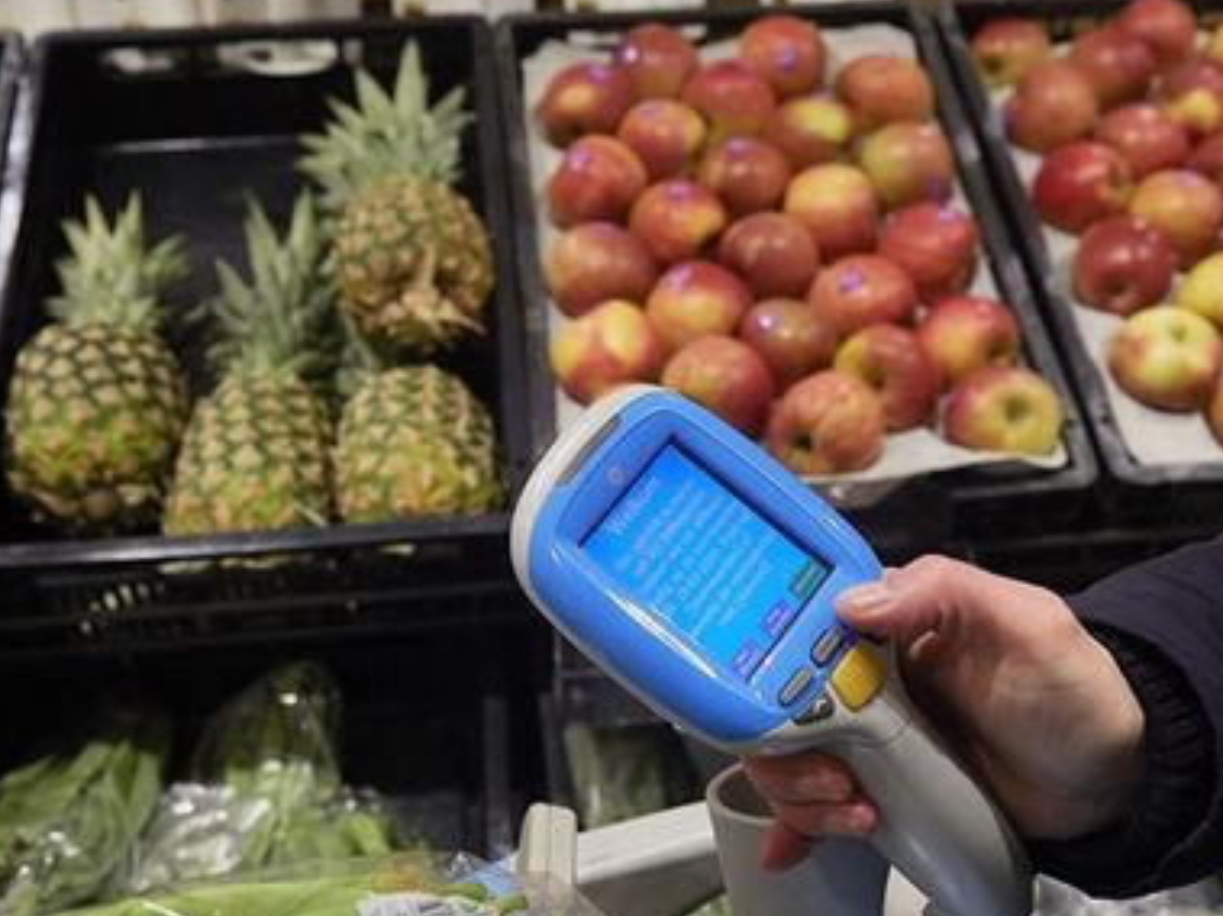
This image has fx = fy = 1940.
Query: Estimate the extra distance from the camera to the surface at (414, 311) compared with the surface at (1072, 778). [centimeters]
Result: 53cm
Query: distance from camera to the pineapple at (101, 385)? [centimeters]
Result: 141cm
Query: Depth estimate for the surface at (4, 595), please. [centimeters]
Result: 133cm
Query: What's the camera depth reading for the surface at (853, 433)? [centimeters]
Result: 143cm
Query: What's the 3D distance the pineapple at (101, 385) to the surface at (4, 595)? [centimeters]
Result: 18cm
